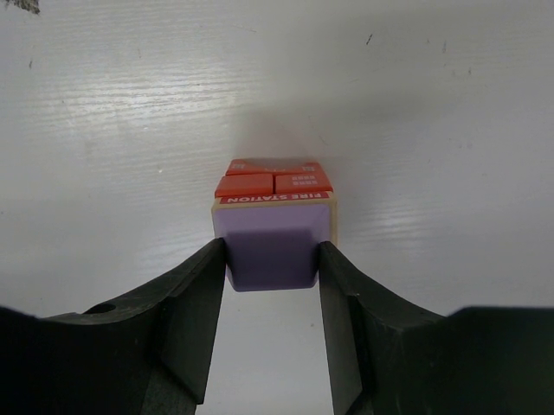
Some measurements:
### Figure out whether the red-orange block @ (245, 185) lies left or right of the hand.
left

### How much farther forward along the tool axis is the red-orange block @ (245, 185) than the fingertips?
approx. 3.8 centimetres

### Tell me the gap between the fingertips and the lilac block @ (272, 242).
approx. 0.9 centimetres

